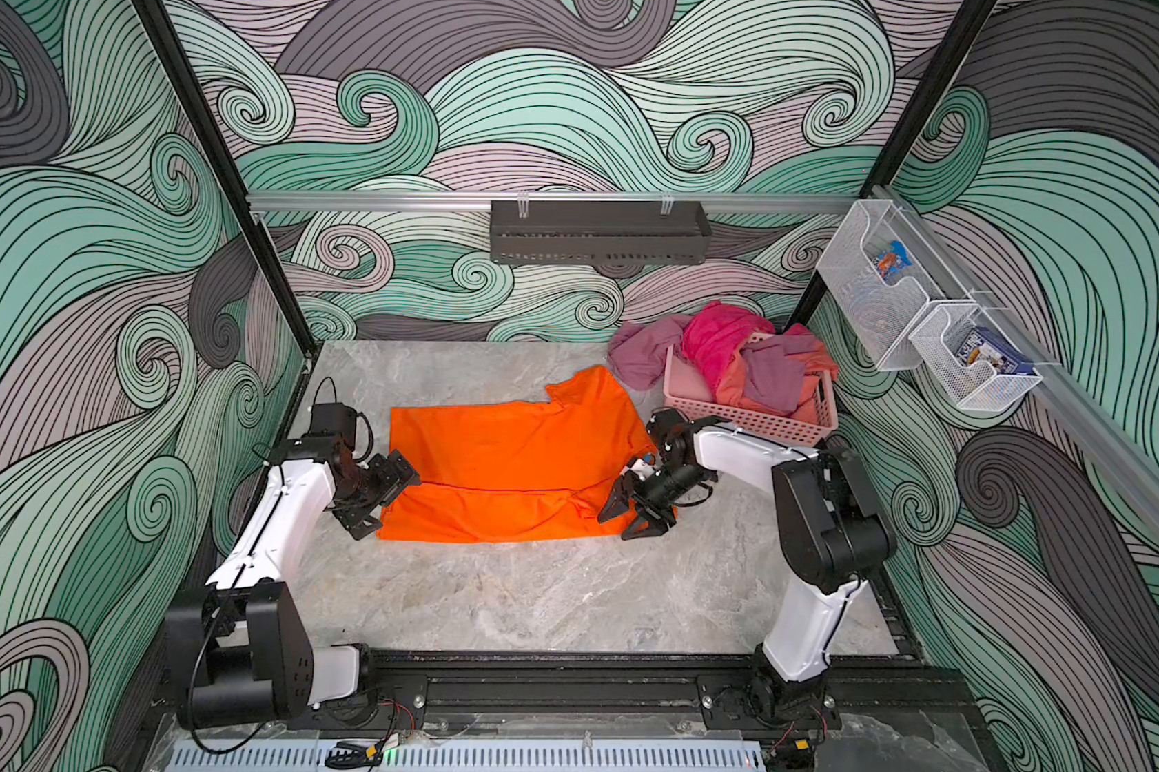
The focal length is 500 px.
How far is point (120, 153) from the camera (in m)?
0.70
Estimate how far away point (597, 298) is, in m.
1.17
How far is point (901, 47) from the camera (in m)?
0.78
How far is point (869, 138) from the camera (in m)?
0.89
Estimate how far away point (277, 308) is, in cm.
113.7
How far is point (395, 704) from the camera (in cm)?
73.6
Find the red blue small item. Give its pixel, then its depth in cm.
(896, 256), 84.1 cm
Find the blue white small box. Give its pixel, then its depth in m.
(980, 344), 0.680 m
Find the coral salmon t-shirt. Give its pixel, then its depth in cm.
(817, 365), 108.6 cm
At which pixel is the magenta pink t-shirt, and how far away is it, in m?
(715, 335), 1.089 m
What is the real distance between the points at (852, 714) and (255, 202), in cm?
132.4
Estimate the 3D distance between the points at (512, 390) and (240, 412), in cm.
55.9
